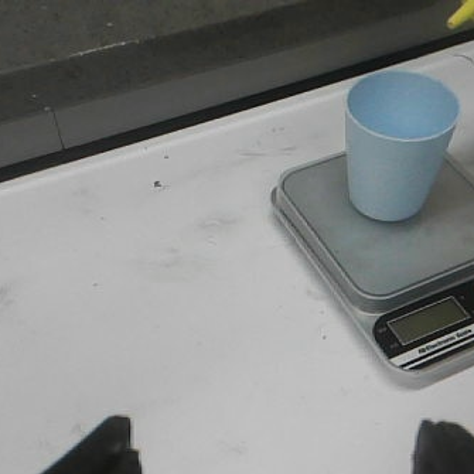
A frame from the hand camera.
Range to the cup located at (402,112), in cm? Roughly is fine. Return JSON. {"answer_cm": 49}
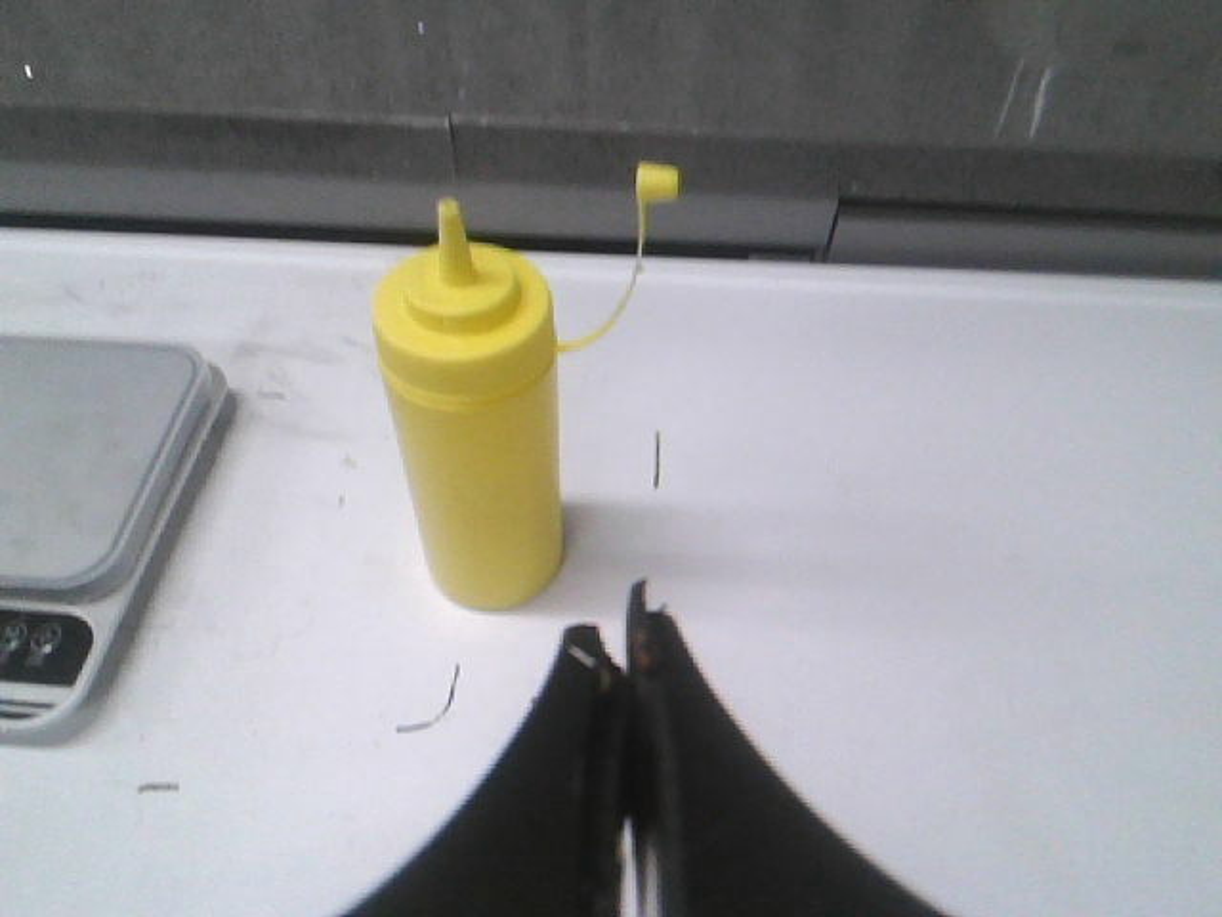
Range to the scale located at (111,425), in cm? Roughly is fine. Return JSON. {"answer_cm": 44}
